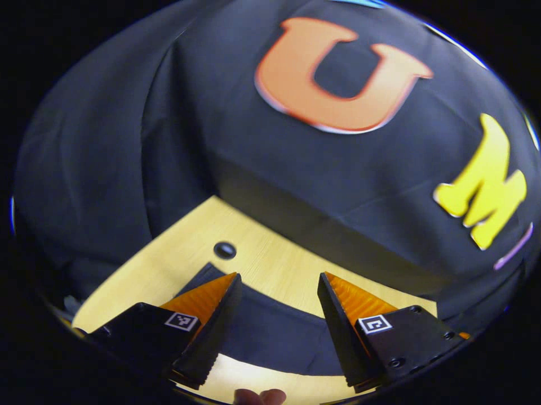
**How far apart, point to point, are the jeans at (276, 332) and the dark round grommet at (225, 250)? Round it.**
Approx. 0.24 meters.

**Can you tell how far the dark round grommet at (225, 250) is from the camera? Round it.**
Approx. 0.40 meters.

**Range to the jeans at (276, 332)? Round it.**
Approx. 0.27 meters.

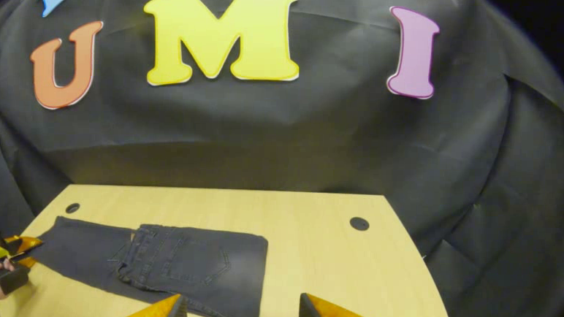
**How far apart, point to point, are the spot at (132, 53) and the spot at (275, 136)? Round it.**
Approx. 0.18 meters.

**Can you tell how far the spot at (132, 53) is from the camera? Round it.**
Approx. 0.18 meters.

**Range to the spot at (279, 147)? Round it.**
Approx. 0.24 meters.

